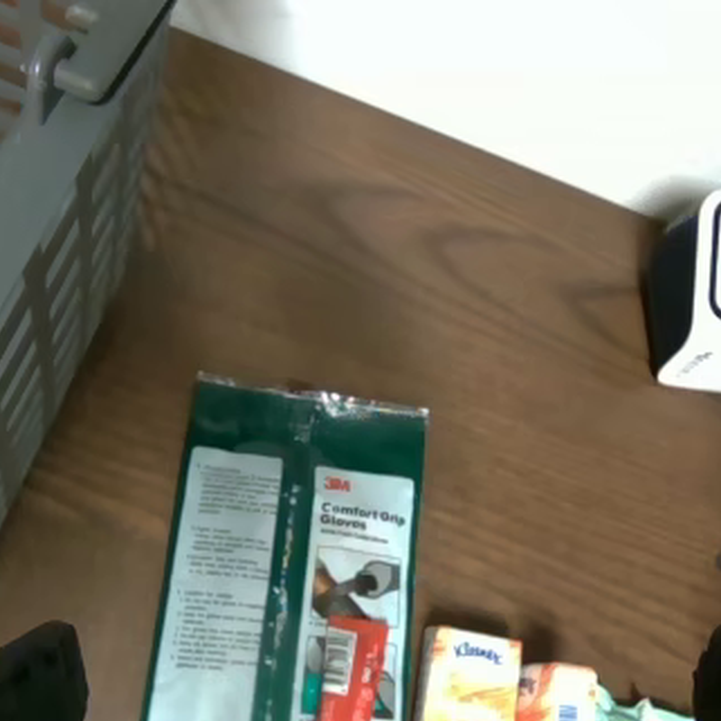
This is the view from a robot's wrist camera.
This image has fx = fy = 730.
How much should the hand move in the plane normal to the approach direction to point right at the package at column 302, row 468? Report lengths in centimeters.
left: 4.8 centimeters and down: 14.6 centimeters
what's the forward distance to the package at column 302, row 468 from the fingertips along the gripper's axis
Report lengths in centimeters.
roughly 29.3 centimeters
